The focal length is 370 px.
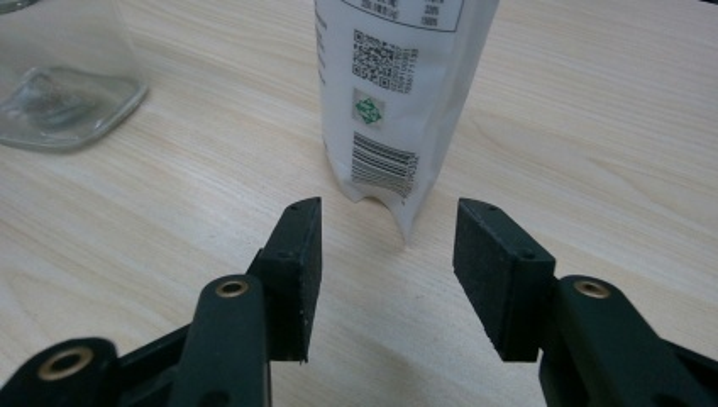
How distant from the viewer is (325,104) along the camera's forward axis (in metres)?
0.143

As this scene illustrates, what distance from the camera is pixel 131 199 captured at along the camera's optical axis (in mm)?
162

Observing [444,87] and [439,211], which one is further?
[439,211]

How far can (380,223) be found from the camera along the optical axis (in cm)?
16.5

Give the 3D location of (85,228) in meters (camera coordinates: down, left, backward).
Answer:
(0.010, 0.113, -0.151)

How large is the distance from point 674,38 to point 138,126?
16.77 inches

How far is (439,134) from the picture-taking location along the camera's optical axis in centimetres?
12.4

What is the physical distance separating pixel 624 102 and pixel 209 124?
26.6 cm

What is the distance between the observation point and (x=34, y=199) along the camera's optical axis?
15.8 cm

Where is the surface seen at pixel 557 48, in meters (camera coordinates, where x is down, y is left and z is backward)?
(-0.123, -0.158, -0.288)

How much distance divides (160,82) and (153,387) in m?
0.206

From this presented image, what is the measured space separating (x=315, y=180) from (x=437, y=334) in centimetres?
8.9

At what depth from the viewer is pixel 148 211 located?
15.9cm

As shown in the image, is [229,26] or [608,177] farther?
[229,26]

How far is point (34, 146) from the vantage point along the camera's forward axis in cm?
17.5

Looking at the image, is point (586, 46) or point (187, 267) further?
point (586, 46)

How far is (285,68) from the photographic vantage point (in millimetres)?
238

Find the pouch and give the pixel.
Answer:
[390, 102]
